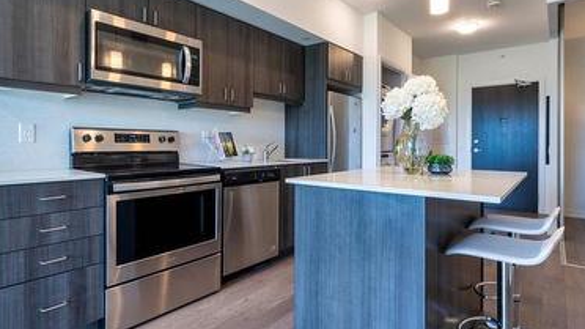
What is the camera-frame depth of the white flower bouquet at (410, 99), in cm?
187.8
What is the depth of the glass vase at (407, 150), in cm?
200.2
